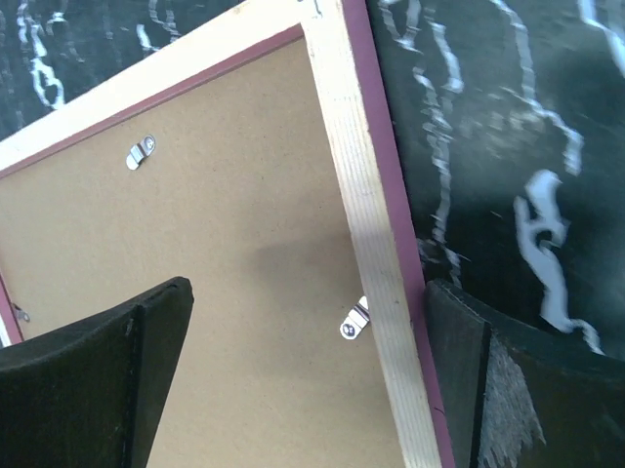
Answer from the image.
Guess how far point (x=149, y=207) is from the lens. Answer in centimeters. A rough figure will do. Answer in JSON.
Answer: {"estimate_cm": 22}
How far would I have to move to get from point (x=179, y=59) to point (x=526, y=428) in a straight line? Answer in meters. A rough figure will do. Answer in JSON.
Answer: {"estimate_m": 0.18}
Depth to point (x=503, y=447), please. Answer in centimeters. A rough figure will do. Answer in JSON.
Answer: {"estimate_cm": 8}
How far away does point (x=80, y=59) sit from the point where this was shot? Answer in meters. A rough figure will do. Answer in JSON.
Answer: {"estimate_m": 0.23}
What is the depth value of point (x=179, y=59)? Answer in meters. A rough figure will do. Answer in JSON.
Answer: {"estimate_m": 0.18}
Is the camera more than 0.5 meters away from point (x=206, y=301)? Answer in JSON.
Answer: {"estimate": false}
